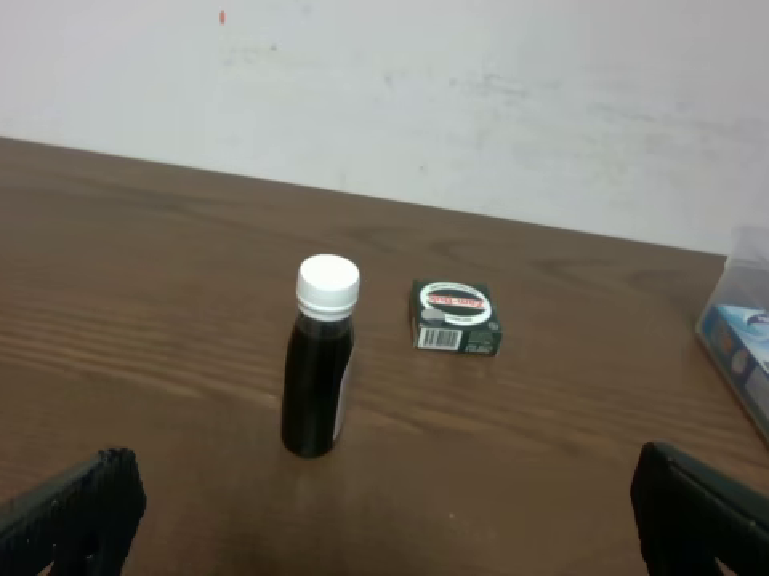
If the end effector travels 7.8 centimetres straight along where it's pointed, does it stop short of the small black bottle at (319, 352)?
Yes.

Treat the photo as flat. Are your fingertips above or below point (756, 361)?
The fingertips appear below point (756, 361) in the photo.

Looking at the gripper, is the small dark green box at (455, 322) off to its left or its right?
right

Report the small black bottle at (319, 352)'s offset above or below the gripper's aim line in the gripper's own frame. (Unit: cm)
The up/down move of the end effector in its own frame that lines it up with the small black bottle at (319, 352) is 7.0 centimetres down.

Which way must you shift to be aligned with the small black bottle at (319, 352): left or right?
The small black bottle at (319, 352)? left.

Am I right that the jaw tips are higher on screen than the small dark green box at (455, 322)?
No.

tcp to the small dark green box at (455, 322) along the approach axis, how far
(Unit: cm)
The small dark green box at (455, 322) is 26.0 centimetres ahead.

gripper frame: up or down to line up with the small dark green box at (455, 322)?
For pointing at the small dark green box at (455, 322), the required vertical shift in the gripper's frame is down.

